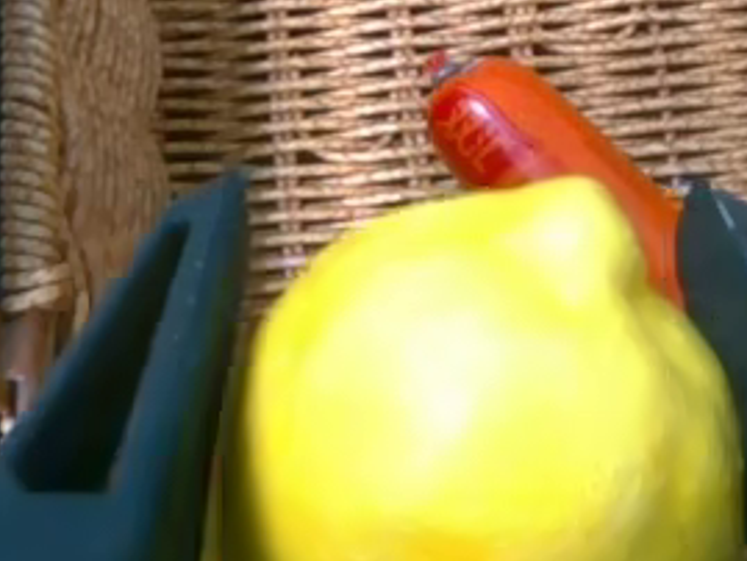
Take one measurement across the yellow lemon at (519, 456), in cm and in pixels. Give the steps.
Physical span ≈ 5.7 cm
Endpoints: (248, 456), (734, 456)
Span in the image = 734 − 248 = 486 px
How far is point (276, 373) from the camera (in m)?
0.11
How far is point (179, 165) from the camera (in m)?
0.21
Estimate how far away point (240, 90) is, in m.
0.21
